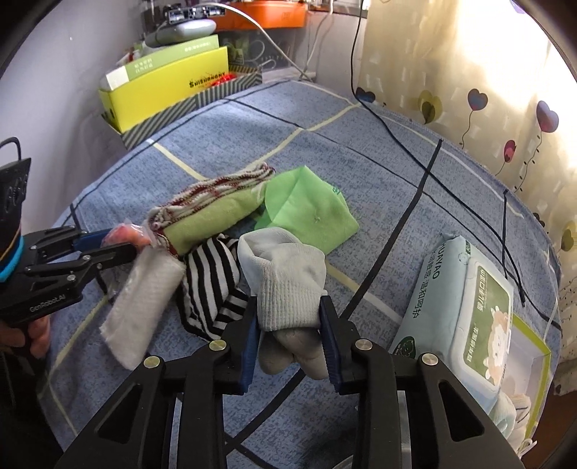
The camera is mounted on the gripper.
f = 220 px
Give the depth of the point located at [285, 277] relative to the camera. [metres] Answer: 0.111
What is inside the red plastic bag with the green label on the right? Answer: The bag is white, not red; its contents aren't visible.
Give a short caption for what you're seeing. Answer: Robot grippers over small rolled cloth items
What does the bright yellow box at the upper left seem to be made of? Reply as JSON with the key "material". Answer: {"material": "cardboard"}
